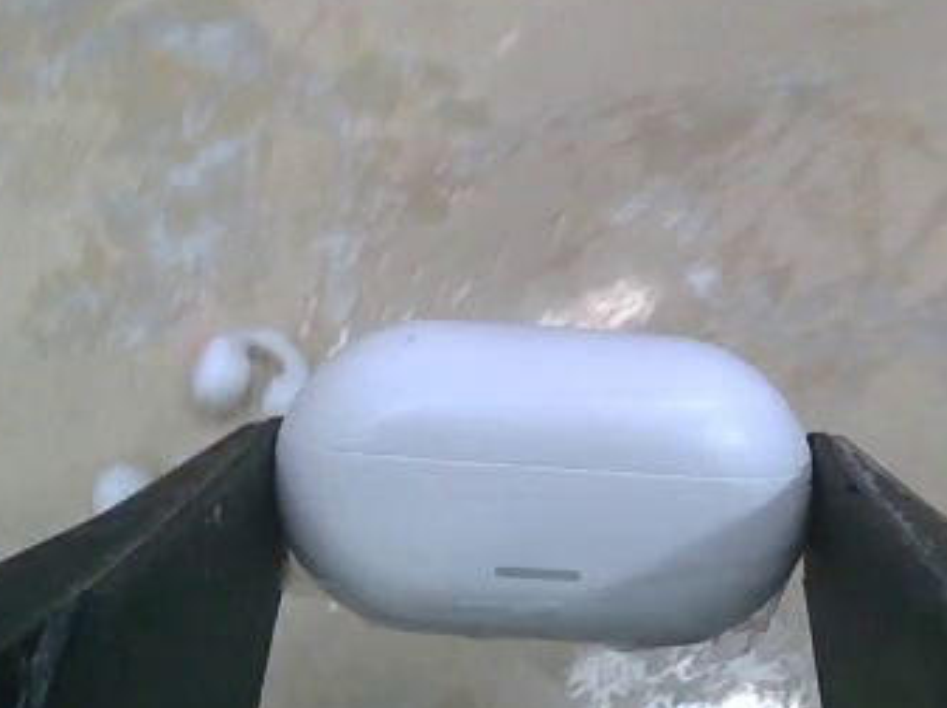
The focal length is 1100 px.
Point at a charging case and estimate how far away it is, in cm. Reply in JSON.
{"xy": [546, 481], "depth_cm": 12.8}
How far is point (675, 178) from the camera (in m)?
0.309
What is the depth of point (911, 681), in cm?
9.8
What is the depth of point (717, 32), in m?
0.333
